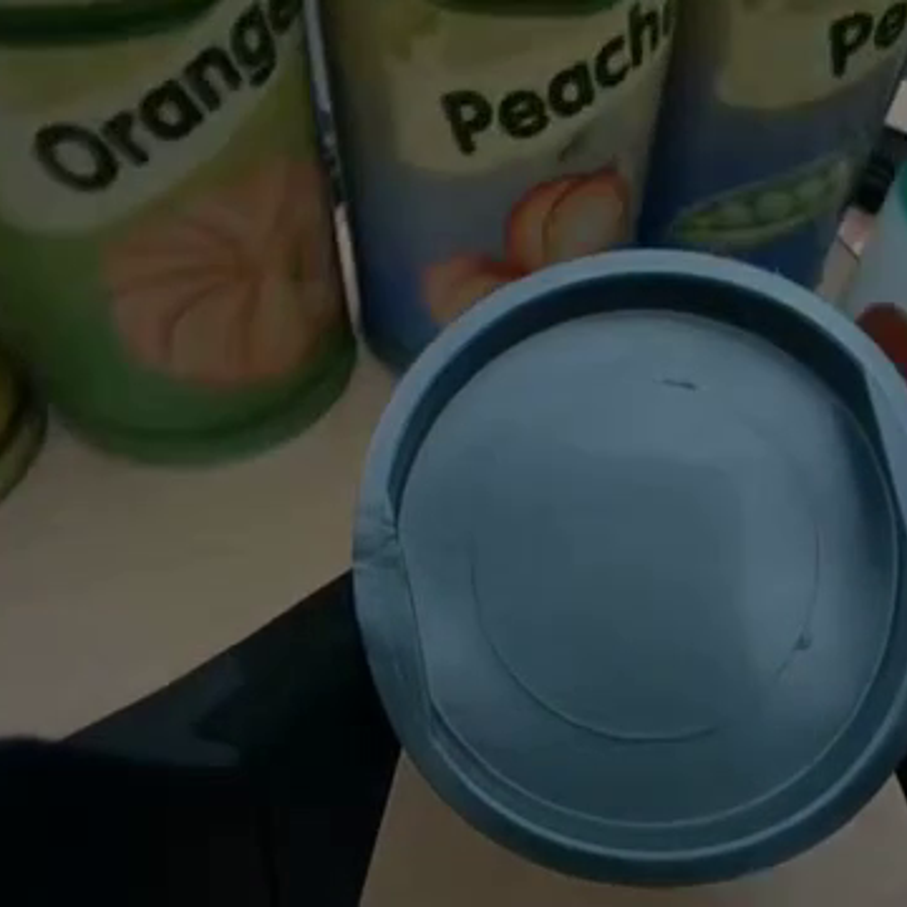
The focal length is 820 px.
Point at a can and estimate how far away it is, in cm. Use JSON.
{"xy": [497, 91], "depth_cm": 13.3}
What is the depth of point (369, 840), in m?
0.085
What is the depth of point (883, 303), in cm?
13.5
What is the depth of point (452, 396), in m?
0.091
